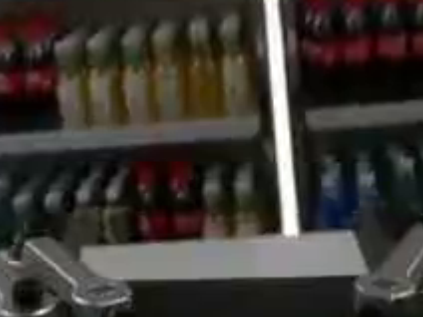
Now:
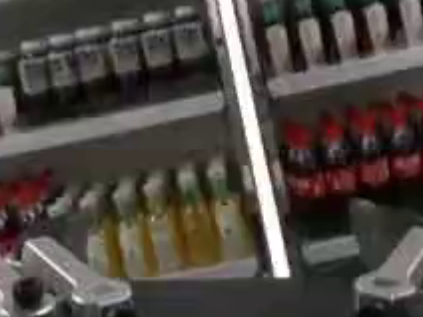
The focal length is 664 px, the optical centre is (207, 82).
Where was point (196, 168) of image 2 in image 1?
[209, 22]
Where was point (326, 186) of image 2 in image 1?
[338, 56]
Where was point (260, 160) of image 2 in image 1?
[274, 22]
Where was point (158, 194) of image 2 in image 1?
[167, 44]
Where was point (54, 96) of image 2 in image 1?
out of view
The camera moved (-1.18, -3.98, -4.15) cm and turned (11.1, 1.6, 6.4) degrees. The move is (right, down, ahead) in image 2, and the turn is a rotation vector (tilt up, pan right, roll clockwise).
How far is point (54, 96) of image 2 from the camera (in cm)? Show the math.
In image 1: out of view, so can't triangulate
Estimated depth ≈ 150.5 cm
